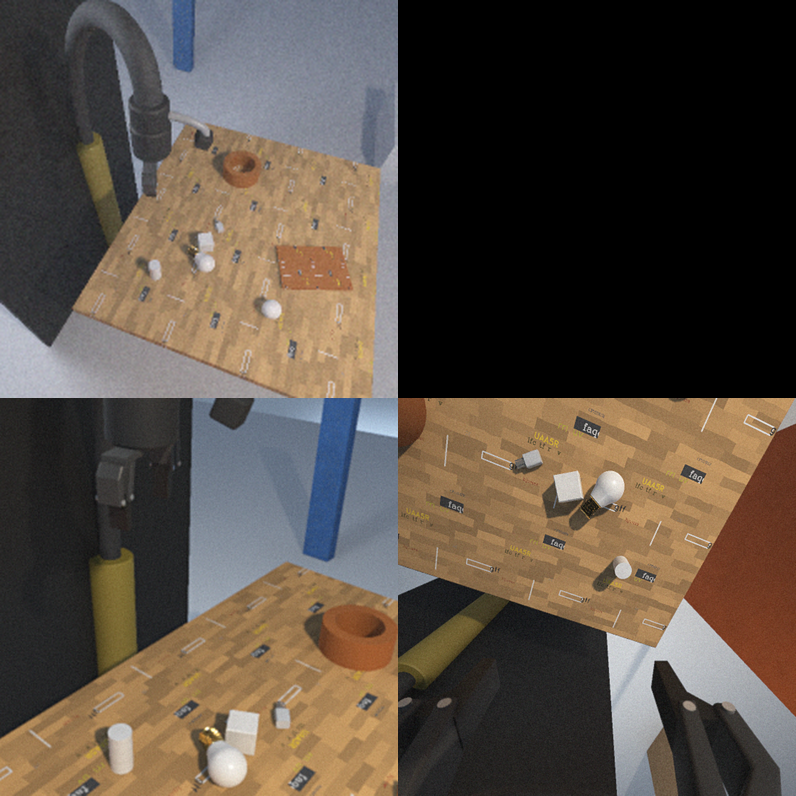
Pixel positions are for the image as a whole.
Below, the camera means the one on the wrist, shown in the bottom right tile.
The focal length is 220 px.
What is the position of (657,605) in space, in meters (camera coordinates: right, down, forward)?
(0.120, 0.018, 0.432)

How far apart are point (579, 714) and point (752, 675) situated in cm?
119.7

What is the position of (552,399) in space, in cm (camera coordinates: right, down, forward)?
(-6.3, -28.1, 31.2)

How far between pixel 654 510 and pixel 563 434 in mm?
182

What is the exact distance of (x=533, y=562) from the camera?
1.315 ft

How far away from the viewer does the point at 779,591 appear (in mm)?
567

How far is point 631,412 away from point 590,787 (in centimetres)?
66.3

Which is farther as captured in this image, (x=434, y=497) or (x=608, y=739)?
(x=608, y=739)

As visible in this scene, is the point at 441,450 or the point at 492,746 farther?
the point at 492,746

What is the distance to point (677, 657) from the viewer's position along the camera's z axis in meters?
1.24

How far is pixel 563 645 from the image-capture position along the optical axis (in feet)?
2.69

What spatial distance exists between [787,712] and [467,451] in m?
2.01

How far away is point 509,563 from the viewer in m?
0.40

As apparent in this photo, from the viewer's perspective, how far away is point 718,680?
4.273ft

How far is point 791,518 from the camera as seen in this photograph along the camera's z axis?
1.980 feet

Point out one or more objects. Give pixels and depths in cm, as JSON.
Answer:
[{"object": "plug", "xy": [529, 460], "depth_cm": 32.8}, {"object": "bulb", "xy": [604, 492], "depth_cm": 32.0}, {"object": "cylinder", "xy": [622, 567], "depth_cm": 34.8}, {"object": "block", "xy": [568, 487], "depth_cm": 32.1}]

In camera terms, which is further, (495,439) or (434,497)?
(434,497)

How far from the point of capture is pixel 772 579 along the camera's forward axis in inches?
23.60
